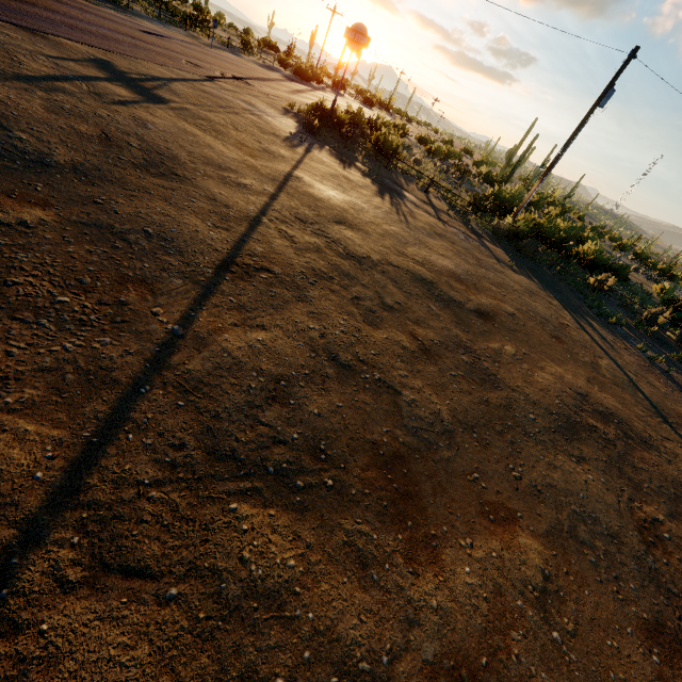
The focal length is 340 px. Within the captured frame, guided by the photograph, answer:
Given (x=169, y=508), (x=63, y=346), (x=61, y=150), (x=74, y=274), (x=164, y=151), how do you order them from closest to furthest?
1. (x=169, y=508)
2. (x=63, y=346)
3. (x=74, y=274)
4. (x=61, y=150)
5. (x=164, y=151)

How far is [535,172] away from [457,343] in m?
74.7

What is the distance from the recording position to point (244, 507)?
2848mm

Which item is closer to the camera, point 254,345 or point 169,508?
point 169,508

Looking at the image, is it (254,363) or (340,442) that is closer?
(340,442)

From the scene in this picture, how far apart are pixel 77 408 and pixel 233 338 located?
172cm

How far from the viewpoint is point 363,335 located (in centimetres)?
546

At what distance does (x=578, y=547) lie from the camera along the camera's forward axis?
13.5 feet

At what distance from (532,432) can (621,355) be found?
27.3 ft

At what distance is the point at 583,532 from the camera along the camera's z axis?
4301mm

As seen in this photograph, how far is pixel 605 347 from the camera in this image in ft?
35.7

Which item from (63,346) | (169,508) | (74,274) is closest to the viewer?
(169,508)

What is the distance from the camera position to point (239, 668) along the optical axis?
2139 millimetres

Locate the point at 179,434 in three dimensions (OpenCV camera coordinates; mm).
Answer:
(-1456, 841, 3076)

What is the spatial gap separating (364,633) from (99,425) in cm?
267

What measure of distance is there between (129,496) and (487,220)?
2015cm

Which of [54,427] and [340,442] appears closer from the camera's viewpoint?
[54,427]

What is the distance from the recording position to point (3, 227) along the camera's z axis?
3.96 meters

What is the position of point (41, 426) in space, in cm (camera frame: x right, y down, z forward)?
(-235, 67, 267)

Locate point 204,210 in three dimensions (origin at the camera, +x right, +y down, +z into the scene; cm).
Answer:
(-249, -237, 620)

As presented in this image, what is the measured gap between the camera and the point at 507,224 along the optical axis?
17.4 metres

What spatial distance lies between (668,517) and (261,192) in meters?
9.73

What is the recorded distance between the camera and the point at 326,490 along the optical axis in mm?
3301
